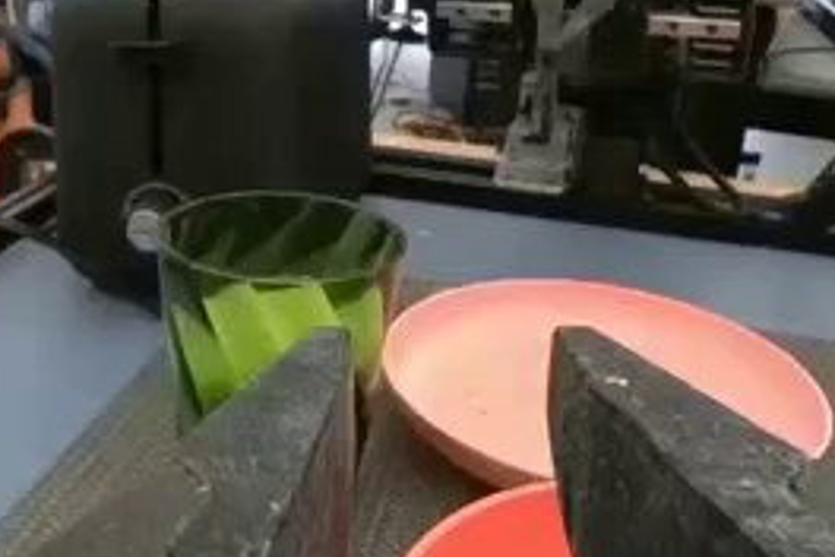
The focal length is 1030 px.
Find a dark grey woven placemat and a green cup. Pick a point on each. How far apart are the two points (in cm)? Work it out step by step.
Dark grey woven placemat: at (412, 488), depth ≈ 40.9 cm
Green cup: at (292, 289), depth ≈ 32.7 cm
Difference across the image ≈ 9.6 cm
Depth difference = 40.9 - 32.7 = 8.2 cm
Distance = √(difference across the image² + depth difference²) = √(9.6² + 8.2²) = 12.6 cm
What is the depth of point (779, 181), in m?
0.862
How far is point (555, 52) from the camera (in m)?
0.534
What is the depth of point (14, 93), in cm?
268.5
